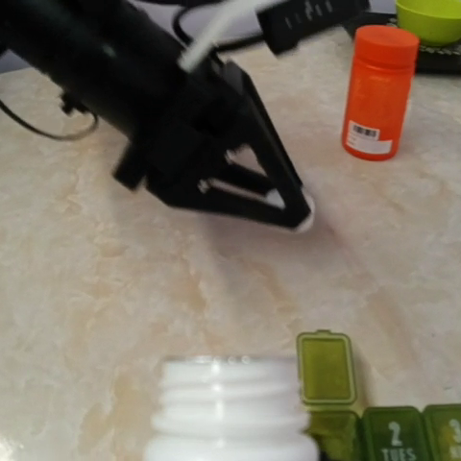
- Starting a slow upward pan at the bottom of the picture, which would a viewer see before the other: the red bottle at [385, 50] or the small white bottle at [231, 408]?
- The small white bottle
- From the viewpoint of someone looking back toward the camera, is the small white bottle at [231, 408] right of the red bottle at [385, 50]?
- Yes
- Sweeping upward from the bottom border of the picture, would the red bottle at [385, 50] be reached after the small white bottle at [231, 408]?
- Yes
